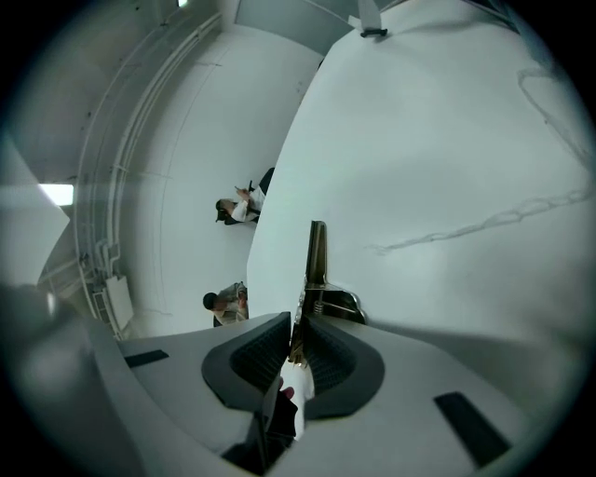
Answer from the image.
please estimate depth for the spot at (241, 231)
(Unit: inches) Digits only.
89.7

please estimate depth for the spot at (320, 115)
(Unit: inches) Digits only.
7.8

please estimate depth for the spot at (195, 304)
(Unit: inches) Digits only.
83.5

please estimate depth for the spot at (399, 238)
(Unit: inches) Digits only.
3.1

please estimate depth for the spot at (340, 238)
(Unit: inches) Digits only.
5.1

please estimate depth for the spot at (307, 156)
(Unit: inches) Digits only.
8.7

Give the depth of the spot at (211, 213) relative to the camera. (Unit: inches) Digits only.
79.6

how far is the spot at (320, 115) from the spot at (241, 231) in real life
(Unit: inches) Digits only.
90.8

